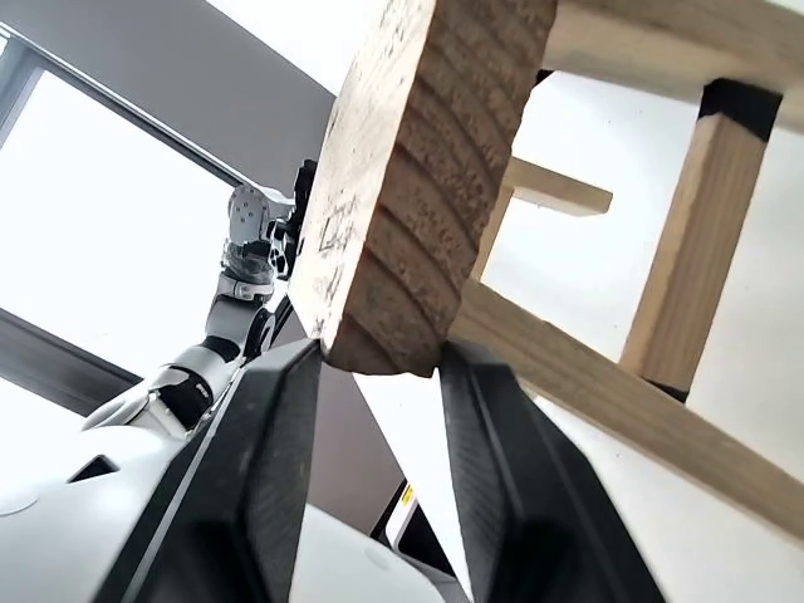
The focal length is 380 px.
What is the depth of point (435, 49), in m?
0.085
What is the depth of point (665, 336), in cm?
12.3
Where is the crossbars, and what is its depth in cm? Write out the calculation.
Location: (592, 383)
Edge pixels: (620, 439), (651, 386)
Apparent size = sqrt((651 - 620)**2 + (439 - 386)**2) = 61 px
Real size ~ 1.9 cm
Depth = focal length * real size / apparent size = 380 * 1.9 / 61 = 11.8 cm
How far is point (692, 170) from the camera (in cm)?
12.1
